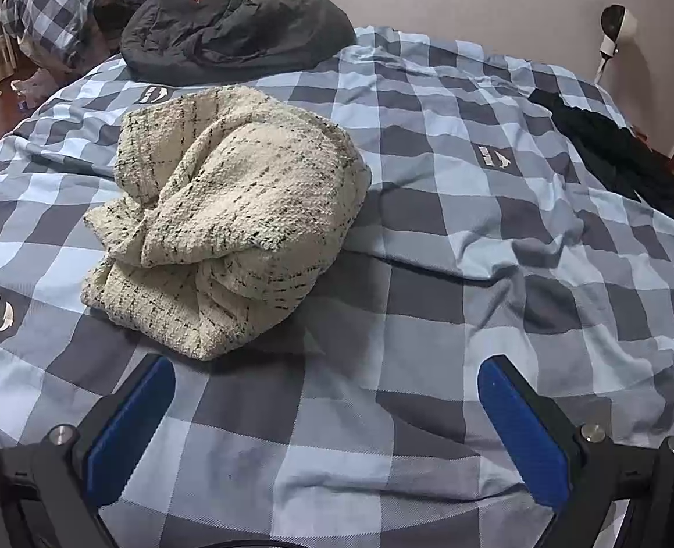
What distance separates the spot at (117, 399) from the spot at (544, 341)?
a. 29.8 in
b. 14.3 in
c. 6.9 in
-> b.
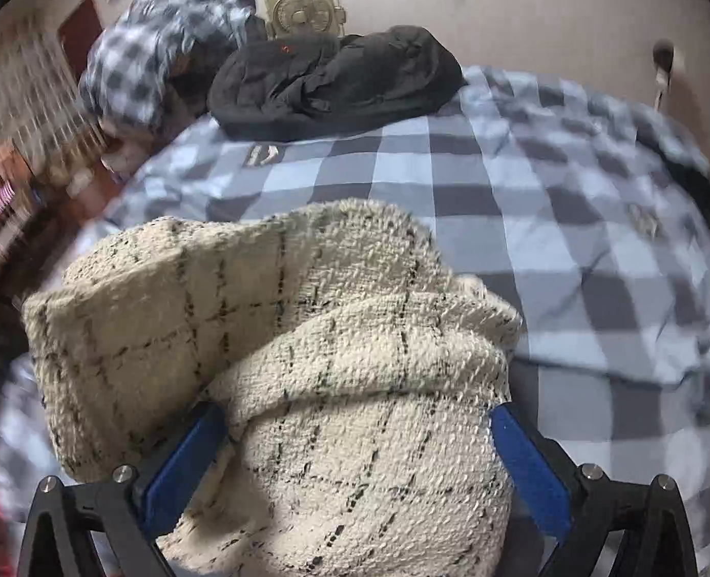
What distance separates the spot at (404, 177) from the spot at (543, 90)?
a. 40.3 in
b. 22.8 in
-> b.
